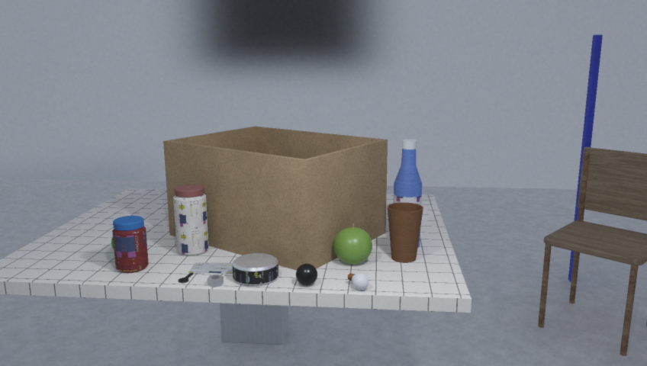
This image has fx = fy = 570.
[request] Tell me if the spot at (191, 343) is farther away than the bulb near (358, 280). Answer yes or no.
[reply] yes
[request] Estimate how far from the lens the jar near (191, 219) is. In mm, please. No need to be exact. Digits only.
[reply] 1156
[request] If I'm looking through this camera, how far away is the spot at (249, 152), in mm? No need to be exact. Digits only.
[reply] 1115
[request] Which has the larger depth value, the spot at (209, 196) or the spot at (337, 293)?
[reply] spot at (209, 196)
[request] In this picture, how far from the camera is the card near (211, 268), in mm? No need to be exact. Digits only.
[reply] 1113
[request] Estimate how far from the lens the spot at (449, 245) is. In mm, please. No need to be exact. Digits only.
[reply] 1235
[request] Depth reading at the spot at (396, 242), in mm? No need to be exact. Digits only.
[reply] 1131
